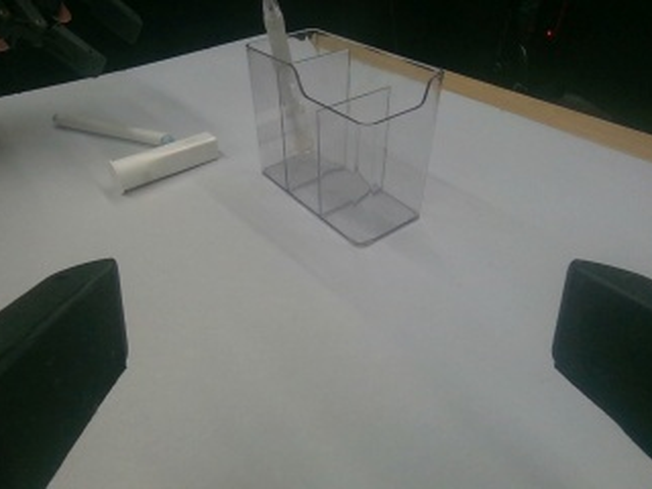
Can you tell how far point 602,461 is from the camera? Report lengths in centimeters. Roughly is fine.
approx. 19 centimeters
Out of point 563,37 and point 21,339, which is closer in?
point 21,339
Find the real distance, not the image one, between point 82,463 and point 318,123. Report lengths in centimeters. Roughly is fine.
approx. 21 centimeters
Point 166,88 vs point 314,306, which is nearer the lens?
point 314,306
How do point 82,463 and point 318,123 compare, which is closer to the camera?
point 82,463
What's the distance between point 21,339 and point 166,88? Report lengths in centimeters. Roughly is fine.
approx. 51 centimeters
